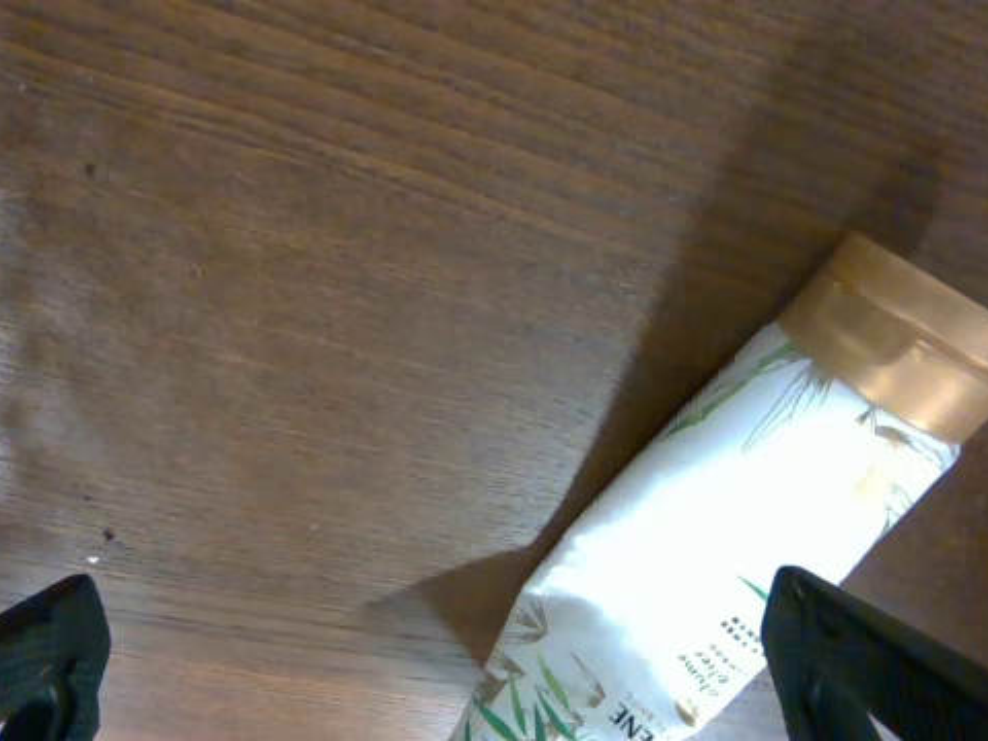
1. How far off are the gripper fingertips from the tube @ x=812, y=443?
around 10.2 centimetres
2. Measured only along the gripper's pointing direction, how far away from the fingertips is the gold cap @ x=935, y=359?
around 5.2 centimetres
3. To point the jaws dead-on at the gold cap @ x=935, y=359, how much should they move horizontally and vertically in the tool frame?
right by 10.2 centimetres and up by 1.5 centimetres
